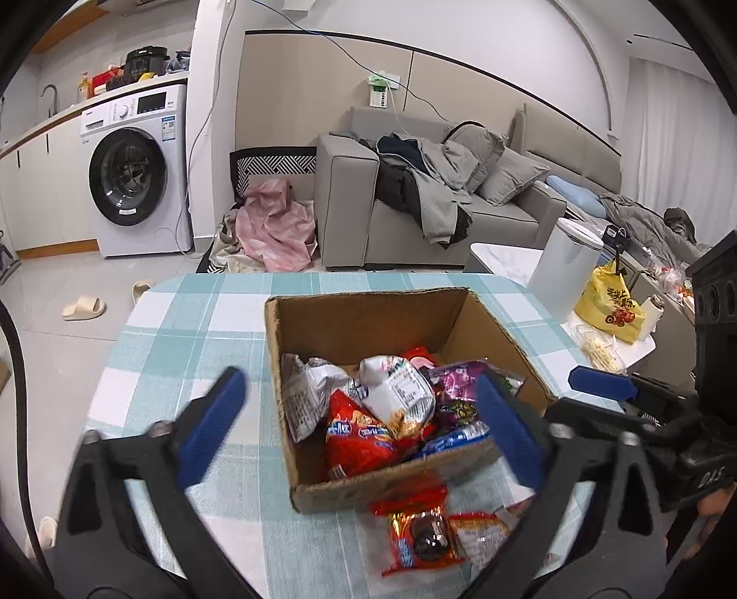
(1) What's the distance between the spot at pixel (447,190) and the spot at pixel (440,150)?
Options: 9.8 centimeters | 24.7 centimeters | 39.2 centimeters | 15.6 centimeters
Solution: 39.2 centimeters
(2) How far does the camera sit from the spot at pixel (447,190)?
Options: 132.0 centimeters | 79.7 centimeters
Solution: 132.0 centimeters
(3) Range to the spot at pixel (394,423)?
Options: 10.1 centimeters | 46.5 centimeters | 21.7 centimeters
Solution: 21.7 centimeters
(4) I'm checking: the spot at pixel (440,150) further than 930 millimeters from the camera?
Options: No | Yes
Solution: Yes
